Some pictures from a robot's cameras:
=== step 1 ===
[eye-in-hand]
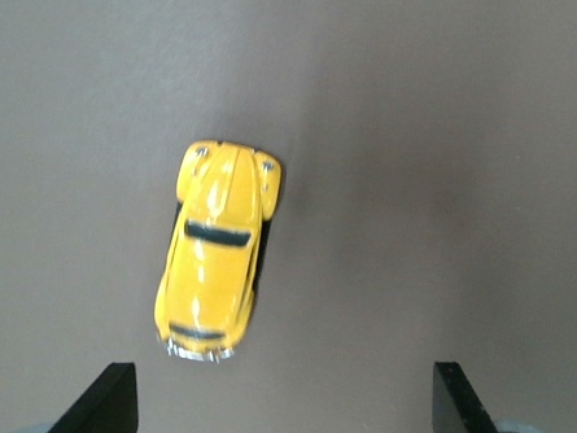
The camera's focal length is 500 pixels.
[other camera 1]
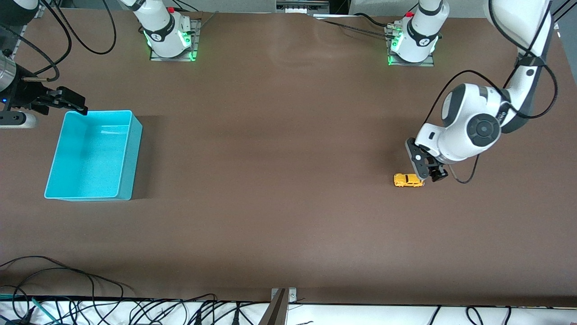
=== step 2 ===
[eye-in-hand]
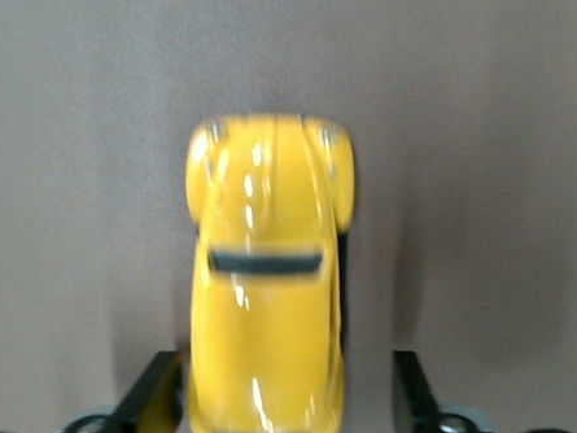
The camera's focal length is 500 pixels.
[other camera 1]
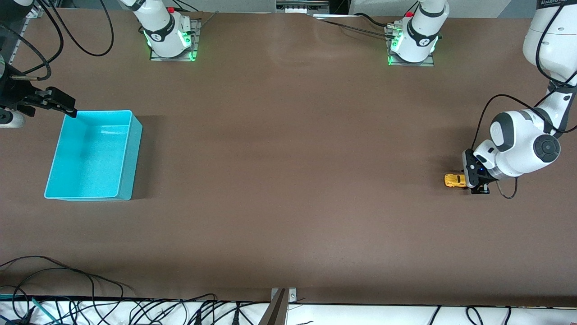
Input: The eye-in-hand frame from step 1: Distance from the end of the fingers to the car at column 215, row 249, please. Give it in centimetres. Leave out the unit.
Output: 8.3
